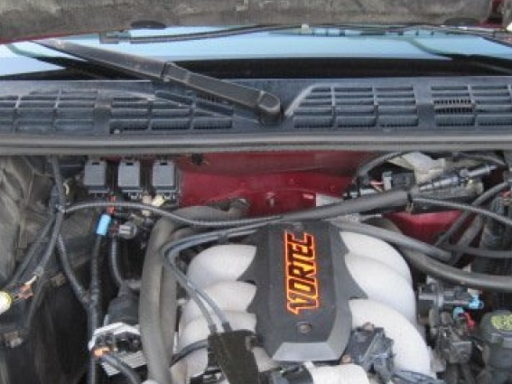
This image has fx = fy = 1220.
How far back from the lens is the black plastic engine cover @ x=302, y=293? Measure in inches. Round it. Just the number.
58
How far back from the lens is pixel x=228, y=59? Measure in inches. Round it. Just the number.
68
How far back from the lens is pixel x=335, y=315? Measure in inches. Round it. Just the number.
57
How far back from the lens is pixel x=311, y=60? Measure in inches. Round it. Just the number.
69
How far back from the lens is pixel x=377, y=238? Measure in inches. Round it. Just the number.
64
